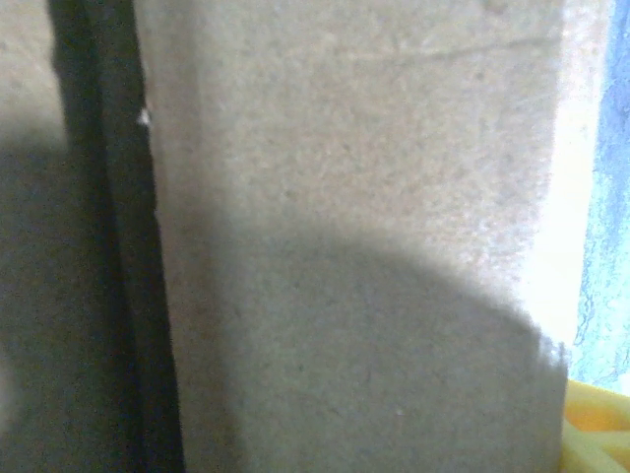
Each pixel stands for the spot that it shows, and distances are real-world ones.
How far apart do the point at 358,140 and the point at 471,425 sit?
0.142 feet

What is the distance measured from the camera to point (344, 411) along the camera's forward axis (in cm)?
5.6

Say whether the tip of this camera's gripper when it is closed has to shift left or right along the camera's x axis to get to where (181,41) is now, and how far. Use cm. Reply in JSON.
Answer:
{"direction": "left", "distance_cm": 1.7}

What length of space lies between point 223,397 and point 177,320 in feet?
0.043

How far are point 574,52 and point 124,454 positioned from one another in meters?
0.089

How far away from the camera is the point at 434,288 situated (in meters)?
0.052

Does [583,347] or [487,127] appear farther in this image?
[583,347]

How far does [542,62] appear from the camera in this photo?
47mm

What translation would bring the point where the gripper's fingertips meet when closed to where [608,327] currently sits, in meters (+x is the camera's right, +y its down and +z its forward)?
(0.148, 0.012, 0.105)

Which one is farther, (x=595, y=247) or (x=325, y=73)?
(x=595, y=247)

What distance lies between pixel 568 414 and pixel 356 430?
4.1 cm

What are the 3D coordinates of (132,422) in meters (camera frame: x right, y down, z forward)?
(-0.032, 0.032, 0.066)

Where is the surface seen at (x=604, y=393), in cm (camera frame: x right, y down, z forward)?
(5.2, 2.8, 7.0)

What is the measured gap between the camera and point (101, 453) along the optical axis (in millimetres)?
59

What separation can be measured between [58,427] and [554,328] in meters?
0.072

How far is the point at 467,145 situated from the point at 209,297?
39mm

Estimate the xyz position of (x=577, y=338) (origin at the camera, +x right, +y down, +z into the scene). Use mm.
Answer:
(136, 53, 201)

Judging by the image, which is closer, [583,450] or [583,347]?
[583,450]

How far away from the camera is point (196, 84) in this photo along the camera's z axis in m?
0.046

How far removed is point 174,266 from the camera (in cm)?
5.1

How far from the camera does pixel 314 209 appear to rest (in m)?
0.050

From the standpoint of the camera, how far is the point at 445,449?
57 mm

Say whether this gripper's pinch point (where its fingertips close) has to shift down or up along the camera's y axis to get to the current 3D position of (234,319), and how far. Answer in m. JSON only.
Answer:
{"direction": "up", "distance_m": 0.024}

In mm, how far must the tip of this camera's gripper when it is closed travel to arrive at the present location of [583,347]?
177

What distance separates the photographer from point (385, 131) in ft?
0.158
